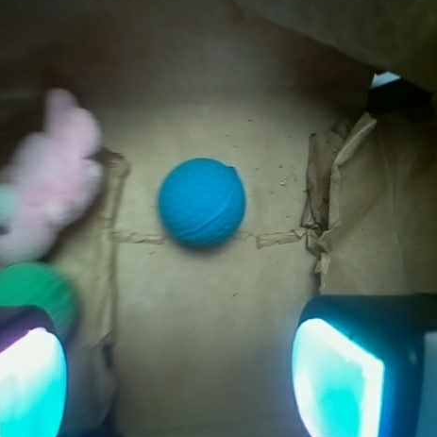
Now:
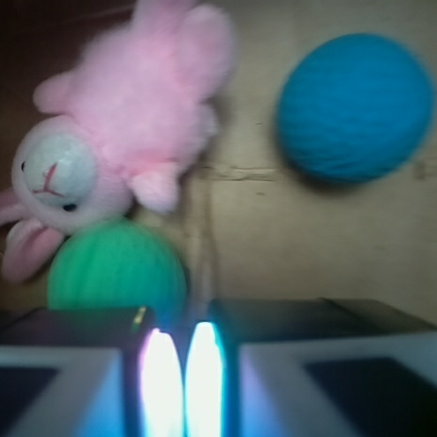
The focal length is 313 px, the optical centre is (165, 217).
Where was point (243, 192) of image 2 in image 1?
[139, 251]
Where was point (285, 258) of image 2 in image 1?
[167, 299]
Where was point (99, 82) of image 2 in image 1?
[45, 173]
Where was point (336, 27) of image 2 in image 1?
[204, 150]
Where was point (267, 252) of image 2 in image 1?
[154, 294]
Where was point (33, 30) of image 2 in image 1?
[8, 132]
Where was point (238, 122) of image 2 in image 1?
[139, 204]
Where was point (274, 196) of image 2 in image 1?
[160, 255]
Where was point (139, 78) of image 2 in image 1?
[69, 174]
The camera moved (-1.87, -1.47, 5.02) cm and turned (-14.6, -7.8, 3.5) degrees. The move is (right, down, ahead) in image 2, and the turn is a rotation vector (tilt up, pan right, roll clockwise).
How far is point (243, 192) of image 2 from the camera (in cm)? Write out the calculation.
In image 1: (139, 251)
Lens distortion: small
With the camera's turn undone = (139, 251) rotated by (14.6, 7.8, -3.5) degrees = (182, 171)
Disparity in x = 182 - 243 = -61 px
Pixels from centre = 182 - 165 = 17 px
Depth = (focal length · move right - pixels from centre · move ahead) / disparity = (313 · (-1.87) - 17 · 5.02) / (-61) = (-585.31 - 85.34) / (-61) = -670.65 / (-61) = 11.0 cm
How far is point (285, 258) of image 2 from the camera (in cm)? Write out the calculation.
In image 1: (167, 299)
Lens distortion: small
With the camera's turn undone = (167, 299) rotated by (14.6, 7.8, -3.5) degrees = (212, 216)
Disparity in x = 212 - 285 = -73 px
Pixels from centre = 212 - 165 = 47 px
Depth = (focal length · move right - pixels from centre · move ahead) / disparity = (313 · (-1.87) - 47 · 5.02) / (-73) = (-585.31 - 235.94) / (-73) = -821.25 / (-73) = 11.2 cm
